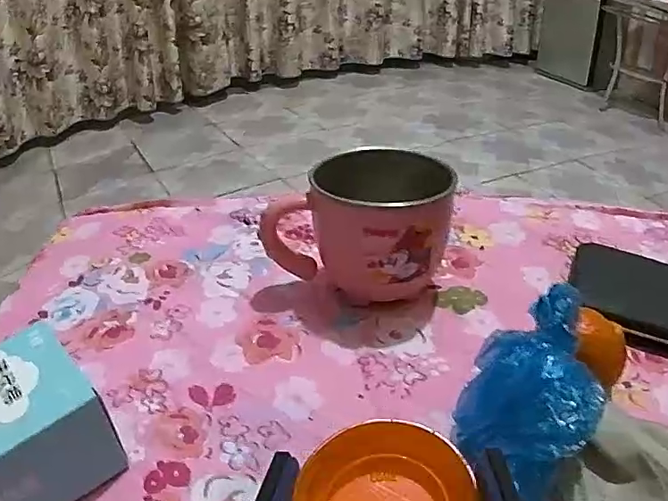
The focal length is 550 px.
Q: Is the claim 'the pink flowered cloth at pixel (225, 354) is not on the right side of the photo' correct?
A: yes
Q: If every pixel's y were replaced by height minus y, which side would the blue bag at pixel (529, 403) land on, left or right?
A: right
